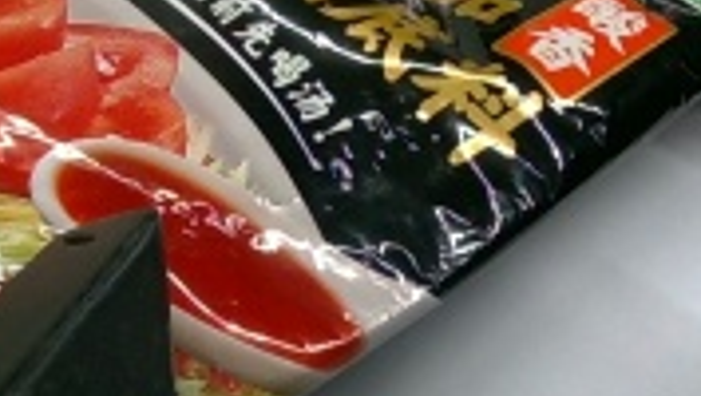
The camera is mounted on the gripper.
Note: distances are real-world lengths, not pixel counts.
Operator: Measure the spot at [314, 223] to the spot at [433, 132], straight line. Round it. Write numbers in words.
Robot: two centimetres
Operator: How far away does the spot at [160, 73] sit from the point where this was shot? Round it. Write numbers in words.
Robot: thirteen centimetres
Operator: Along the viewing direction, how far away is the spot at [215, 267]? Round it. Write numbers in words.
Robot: twelve centimetres
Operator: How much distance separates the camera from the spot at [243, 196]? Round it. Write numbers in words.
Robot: twelve centimetres
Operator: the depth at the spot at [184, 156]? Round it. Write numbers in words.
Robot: twelve centimetres
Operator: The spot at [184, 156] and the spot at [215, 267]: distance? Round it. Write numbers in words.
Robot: two centimetres
